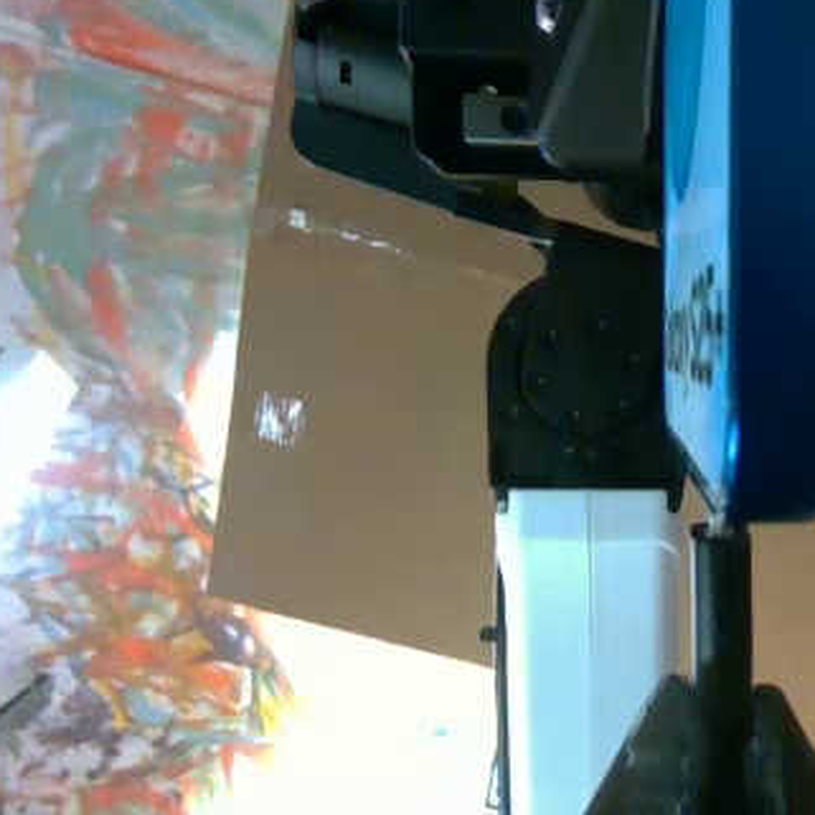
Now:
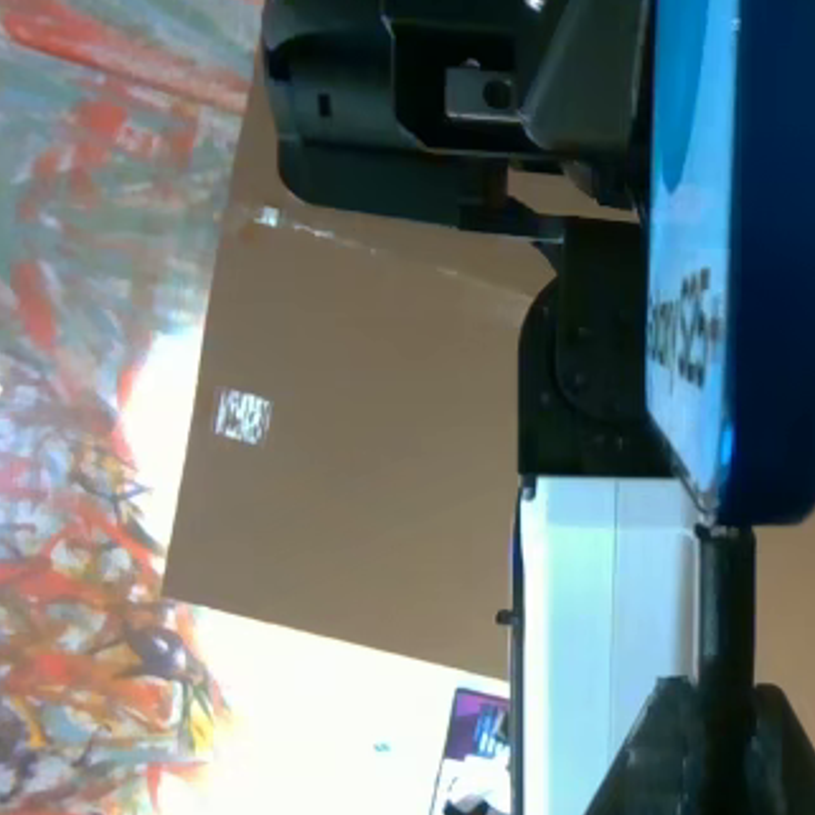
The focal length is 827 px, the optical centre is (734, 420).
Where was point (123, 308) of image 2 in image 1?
[187, 308]
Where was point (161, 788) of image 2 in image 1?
[233, 767]
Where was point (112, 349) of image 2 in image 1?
[179, 347]
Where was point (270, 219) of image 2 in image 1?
[299, 222]
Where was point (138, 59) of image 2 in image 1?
[195, 64]
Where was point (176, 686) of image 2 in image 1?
[245, 671]
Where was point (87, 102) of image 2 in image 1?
[149, 108]
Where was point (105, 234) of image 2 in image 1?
[168, 236]
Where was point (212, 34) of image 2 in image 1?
[262, 35]
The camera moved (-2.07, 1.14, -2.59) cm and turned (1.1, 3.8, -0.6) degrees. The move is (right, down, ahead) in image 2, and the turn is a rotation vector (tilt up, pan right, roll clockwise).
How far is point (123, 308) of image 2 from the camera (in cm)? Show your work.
Match in image 1: (187, 308)
Lens distortion: too large to triangulate
Depth by eye ≈ 210.3 cm
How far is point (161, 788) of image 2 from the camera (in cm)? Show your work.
Match in image 1: (233, 767)
Lens distortion: too large to triangulate
Depth by eye ≈ 238.5 cm
